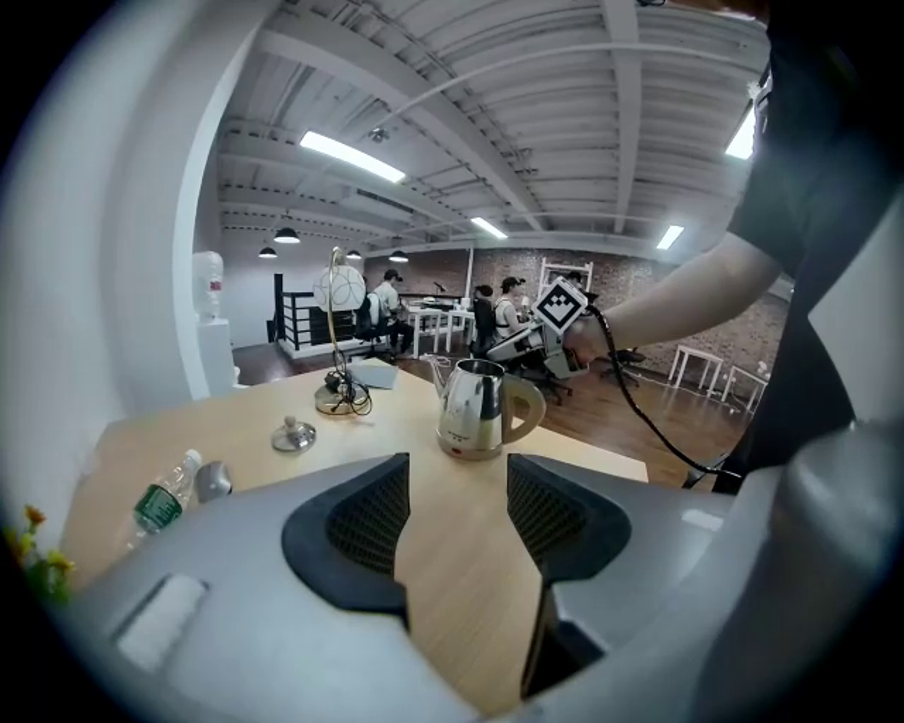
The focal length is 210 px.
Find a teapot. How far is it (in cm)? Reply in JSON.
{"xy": [478, 396], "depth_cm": 38.0}
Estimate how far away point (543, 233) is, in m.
4.079
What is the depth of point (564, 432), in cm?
176.9
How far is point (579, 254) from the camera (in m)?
4.033
